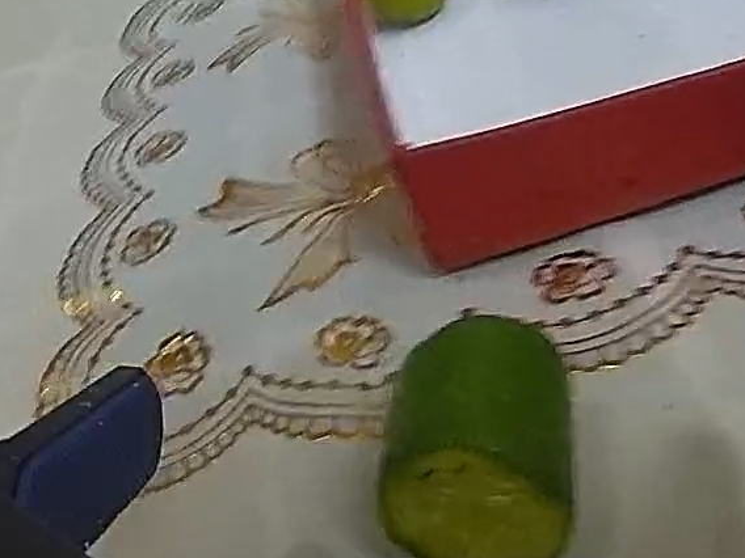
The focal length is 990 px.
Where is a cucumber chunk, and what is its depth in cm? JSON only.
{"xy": [480, 464], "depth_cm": 14.9}
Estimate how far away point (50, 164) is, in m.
0.32
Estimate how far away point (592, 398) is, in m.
0.19
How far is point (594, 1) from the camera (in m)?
0.32
